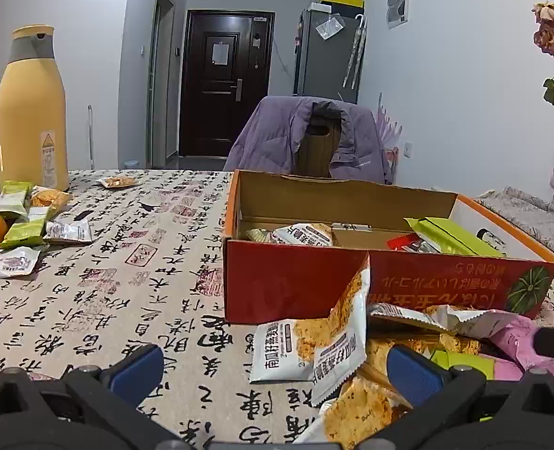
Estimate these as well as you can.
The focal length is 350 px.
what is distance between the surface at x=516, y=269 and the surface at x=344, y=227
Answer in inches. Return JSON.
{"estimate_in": 9.8}
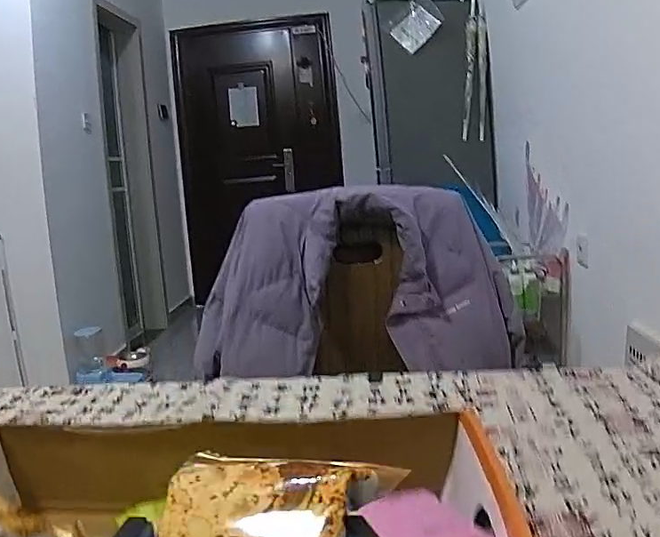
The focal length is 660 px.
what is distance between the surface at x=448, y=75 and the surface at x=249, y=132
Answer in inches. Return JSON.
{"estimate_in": 81.1}
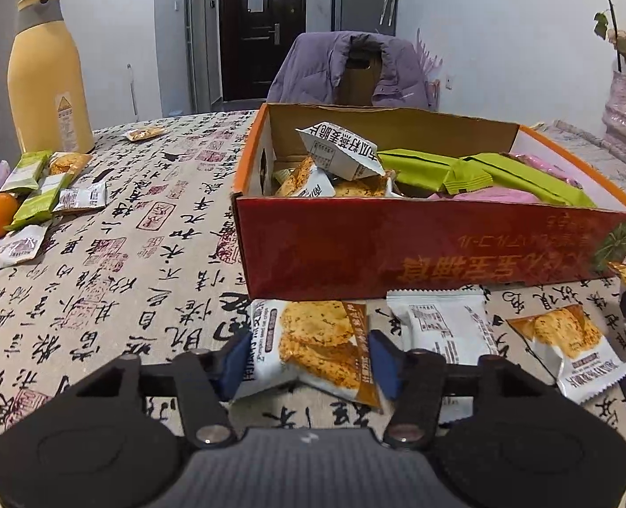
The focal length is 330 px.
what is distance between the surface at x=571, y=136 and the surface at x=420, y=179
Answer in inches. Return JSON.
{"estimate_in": 27.2}
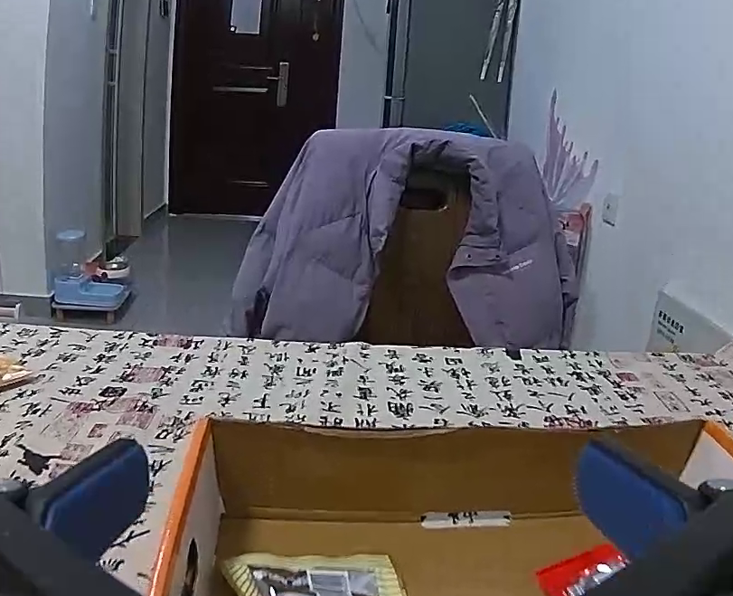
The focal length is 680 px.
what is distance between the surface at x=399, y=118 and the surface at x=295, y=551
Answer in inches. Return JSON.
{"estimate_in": 110.0}
